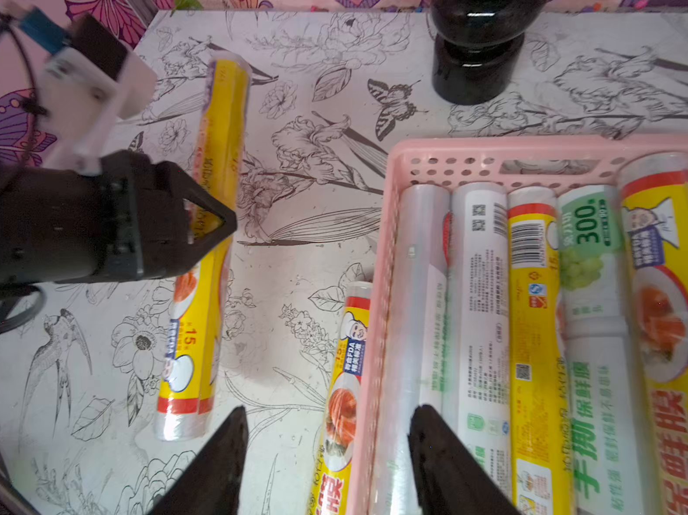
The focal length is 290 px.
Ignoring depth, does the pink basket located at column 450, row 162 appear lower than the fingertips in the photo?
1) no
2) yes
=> 1
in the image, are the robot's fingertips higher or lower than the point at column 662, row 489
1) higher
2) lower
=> 1
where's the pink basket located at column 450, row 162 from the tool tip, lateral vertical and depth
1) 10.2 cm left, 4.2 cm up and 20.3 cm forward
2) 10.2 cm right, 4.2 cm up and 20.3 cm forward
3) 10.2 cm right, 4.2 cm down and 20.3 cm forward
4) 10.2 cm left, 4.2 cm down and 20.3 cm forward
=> 2
